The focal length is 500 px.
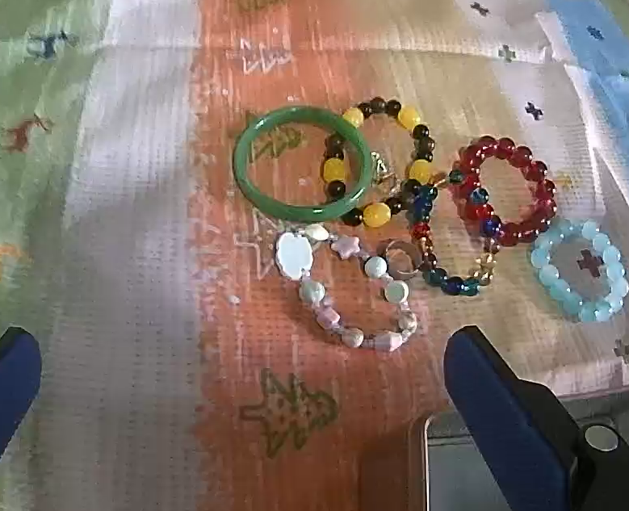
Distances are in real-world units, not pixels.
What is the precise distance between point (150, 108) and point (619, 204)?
31.5cm

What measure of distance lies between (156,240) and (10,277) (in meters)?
0.075

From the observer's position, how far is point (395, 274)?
244mm

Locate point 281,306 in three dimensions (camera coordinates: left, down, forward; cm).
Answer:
(1.5, 2.3, 22.7)

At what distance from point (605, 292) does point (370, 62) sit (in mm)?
214

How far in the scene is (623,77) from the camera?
1.221 ft

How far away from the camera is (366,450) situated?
0.205 metres

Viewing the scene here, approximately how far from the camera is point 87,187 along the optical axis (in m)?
0.235

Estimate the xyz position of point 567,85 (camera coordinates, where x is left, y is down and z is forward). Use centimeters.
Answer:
(-20.7, -12.7, 34.4)

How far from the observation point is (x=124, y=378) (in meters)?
0.194

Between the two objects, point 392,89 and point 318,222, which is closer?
point 318,222

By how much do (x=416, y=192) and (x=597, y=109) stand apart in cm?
20.0

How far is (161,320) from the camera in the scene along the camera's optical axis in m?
0.210

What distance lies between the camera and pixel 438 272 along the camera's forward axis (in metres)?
0.248

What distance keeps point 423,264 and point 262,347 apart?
3.65 inches

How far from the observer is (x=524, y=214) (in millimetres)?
280

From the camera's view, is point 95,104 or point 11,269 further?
point 95,104

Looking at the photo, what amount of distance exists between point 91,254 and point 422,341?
163 mm

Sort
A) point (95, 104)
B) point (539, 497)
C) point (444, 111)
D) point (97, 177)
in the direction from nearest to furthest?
1. point (539, 497)
2. point (97, 177)
3. point (95, 104)
4. point (444, 111)

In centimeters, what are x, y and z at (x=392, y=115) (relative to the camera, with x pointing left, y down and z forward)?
(-5.0, -8.5, 29.7)

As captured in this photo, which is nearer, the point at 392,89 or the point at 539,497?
the point at 539,497

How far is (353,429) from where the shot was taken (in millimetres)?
209

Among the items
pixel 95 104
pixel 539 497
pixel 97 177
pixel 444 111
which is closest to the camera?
pixel 539 497
